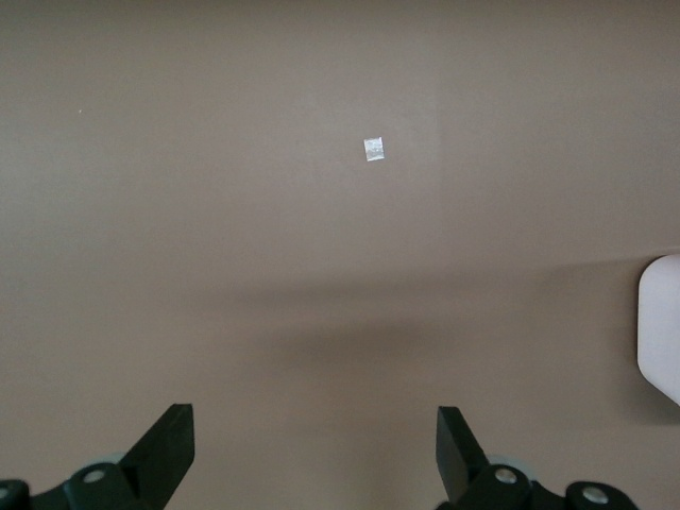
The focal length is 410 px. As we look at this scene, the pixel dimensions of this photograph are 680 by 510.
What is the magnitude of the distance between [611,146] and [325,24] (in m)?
0.415

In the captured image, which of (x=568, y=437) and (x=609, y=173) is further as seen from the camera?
(x=568, y=437)

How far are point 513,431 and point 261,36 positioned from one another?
67.5 centimetres

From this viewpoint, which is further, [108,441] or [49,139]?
[108,441]

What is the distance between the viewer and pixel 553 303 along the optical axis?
0.588 meters

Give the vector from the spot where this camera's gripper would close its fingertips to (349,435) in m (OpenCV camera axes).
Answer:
(0.019, 0.210, 0.471)

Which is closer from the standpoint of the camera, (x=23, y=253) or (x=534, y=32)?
(x=534, y=32)

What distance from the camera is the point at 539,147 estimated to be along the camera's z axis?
1.815 feet

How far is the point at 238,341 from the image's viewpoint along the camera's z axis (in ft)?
2.026

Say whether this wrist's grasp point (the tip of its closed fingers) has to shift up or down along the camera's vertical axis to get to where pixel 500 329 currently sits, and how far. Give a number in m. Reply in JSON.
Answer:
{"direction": "down", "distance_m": 0.040}

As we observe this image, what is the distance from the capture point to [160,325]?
24.36 inches

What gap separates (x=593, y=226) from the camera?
0.568 m

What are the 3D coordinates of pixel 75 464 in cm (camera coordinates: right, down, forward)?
(-43.6, 33.4, 66.5)

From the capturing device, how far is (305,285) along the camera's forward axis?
599 mm

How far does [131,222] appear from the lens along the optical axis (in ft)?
1.950

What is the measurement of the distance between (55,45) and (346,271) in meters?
0.505

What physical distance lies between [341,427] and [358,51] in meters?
0.544

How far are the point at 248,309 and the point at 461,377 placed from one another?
333mm

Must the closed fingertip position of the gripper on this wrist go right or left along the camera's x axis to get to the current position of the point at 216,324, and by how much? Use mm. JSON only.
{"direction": "left", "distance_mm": 180}

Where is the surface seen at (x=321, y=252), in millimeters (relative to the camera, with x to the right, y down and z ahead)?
(-31, -10, 590)

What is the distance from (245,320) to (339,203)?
22.1 cm

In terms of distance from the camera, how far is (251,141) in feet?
1.865

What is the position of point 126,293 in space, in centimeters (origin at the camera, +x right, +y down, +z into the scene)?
(-32.4, 5.1, 61.3)

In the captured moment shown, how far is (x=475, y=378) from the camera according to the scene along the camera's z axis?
0.611m

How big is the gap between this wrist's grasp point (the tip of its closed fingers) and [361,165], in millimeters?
448
